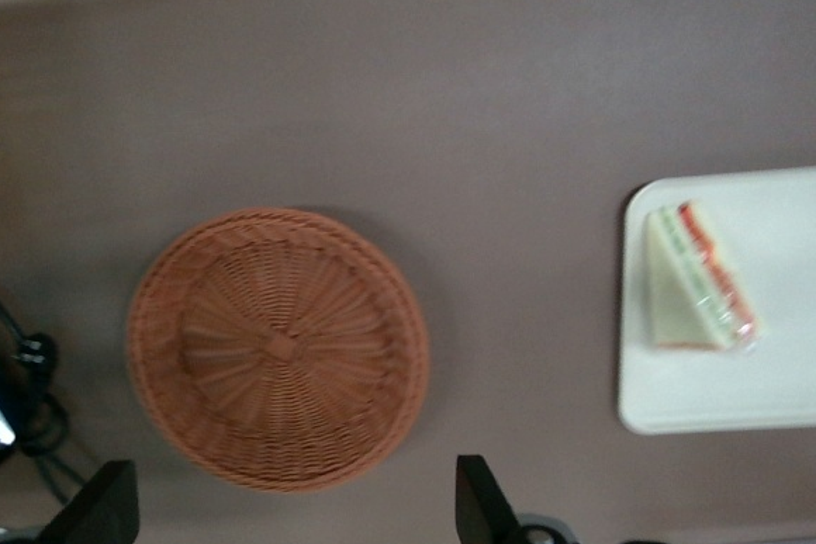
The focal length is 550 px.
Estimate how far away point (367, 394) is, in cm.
57.1
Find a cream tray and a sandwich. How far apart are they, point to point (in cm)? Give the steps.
Cream tray: pixel (760, 399), depth ~ 56.5 cm
Sandwich: pixel (698, 283), depth ~ 51.5 cm
Gap in the image plane ~ 15.5 cm
Depth gap = 56.5 - 51.5 = 5.0 cm
Straight-line distance = sqrt(gap in the image plane**2 + depth gap**2) = sqrt(15.5**2 + 5.0**2) = 16.3 cm
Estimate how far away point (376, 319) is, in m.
0.552
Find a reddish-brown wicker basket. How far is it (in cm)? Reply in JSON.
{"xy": [279, 346], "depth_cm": 56.5}
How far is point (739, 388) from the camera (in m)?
0.563
